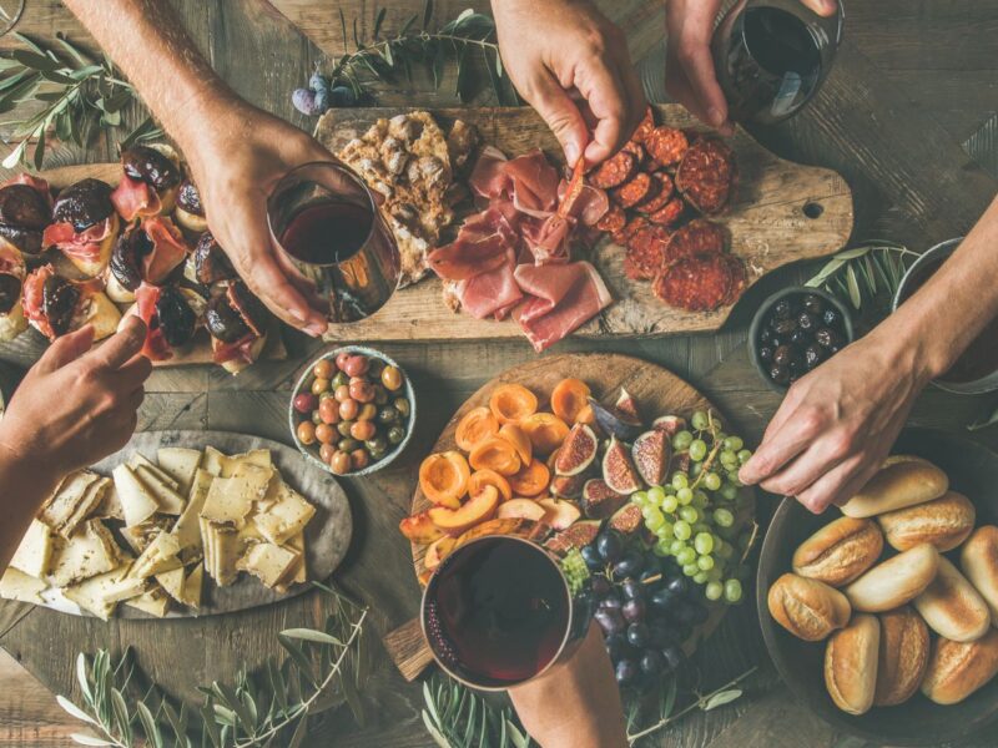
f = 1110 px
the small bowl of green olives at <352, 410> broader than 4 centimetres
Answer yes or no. Yes
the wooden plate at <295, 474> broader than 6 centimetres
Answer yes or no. Yes
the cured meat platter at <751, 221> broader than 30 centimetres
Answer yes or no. No
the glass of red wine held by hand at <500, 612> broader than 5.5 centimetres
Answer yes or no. Yes
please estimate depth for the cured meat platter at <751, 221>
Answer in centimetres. The camera is separated from the cured meat platter at <751, 221> by 88.3 centimetres.
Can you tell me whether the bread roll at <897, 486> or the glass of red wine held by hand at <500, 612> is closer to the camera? Out of the bread roll at <897, 486> and the glass of red wine held by hand at <500, 612>, closest to the camera is the glass of red wine held by hand.
